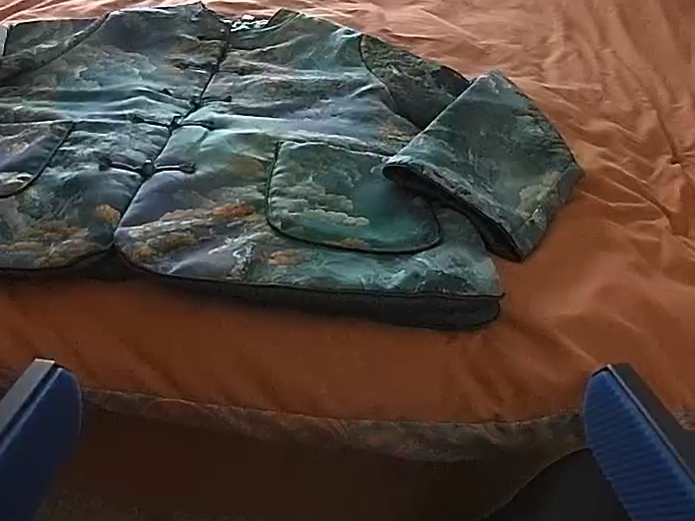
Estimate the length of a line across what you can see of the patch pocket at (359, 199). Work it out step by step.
Physical size ≈ 15.7 cm
Edge pixels: (269, 184), (433, 212)
Apparent size = √((433 - 269)² + (212 - 184)²) = 166 px
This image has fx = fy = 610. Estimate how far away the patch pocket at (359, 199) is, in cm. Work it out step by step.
Depth = focal length × physical size / apparent size = 610 × 15.7 / 166 = 57.7 cm
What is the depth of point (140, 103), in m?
0.689
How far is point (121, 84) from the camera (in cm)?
73.9
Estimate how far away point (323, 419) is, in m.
0.452
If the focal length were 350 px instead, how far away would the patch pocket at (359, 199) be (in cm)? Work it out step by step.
Depth = focal length × physical size / apparent size = 350 × 15.7 / 166 = 33.1 cm
